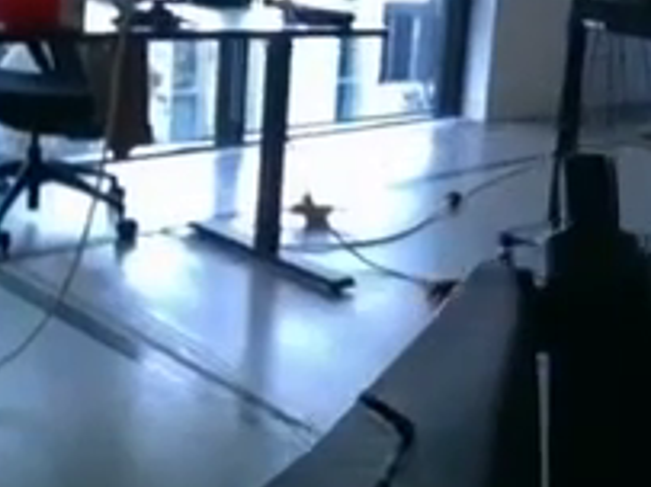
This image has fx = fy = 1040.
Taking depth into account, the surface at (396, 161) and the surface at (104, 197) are 1.45 m apart.
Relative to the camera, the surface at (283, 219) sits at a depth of 3.60 m.
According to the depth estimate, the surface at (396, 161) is 4.47 m from the camera.
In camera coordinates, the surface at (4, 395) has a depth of 2.36 m.
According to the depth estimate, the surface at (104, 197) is 3.44 m from the camera.
